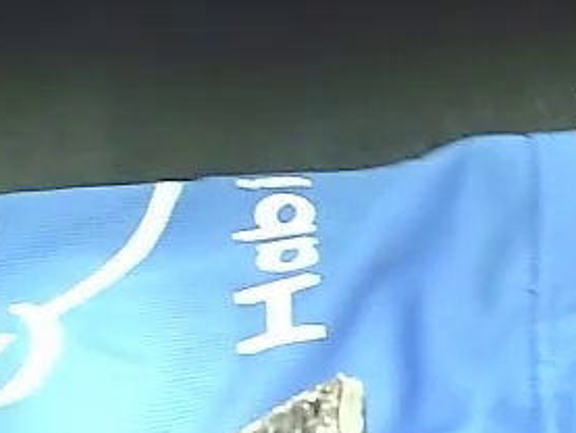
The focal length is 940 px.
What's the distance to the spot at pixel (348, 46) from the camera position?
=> 30.4 centimeters
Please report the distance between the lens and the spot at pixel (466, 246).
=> 27.2 centimeters
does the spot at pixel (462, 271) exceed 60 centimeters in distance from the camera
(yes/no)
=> no
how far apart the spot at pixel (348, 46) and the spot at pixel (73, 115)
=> 8.7 centimeters
